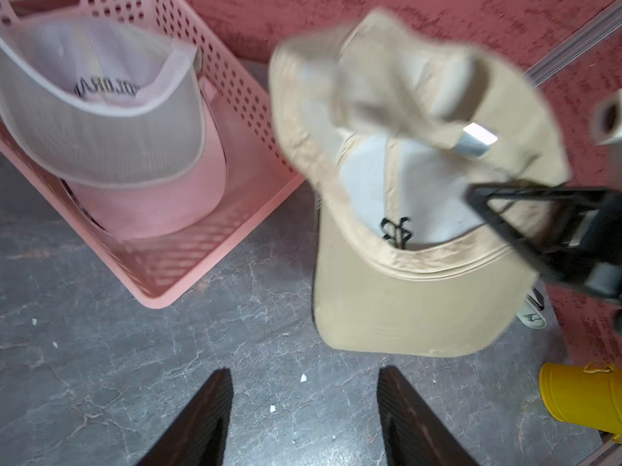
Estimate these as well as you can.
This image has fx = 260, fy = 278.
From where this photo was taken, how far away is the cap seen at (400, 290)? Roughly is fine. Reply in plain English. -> The camera depth at the cap seen at (400, 290) is 0.21 m.
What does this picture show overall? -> A gripper's view of a beige cap held up by another black gripper, beside a pink basket with a pink and white cap in it, on a worn grey surface.
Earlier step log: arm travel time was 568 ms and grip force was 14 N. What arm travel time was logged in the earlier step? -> 568 ms
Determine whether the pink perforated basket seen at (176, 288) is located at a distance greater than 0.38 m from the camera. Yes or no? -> no
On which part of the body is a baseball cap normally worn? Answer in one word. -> Head
